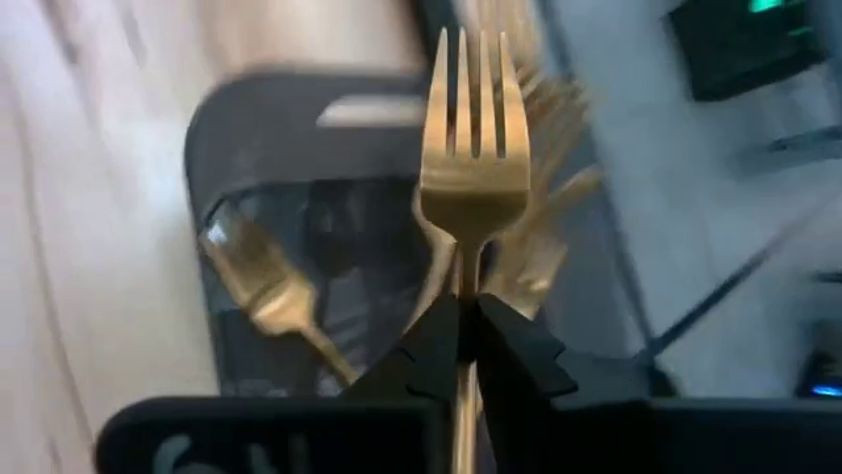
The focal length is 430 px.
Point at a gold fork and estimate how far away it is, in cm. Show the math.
Location: (270, 289)
Endpoints: (252, 322), (306, 278)
Span in pixels = √((306 - 252)² + (322 - 278)²) = 70 px
Real span ≈ 2.6 cm
Distance from the camera = focal length × real span / span in pixels = 430 × 2.6 / 70 = 16.0 cm
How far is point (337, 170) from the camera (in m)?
0.188
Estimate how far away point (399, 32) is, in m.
0.215
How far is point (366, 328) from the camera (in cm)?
18.5
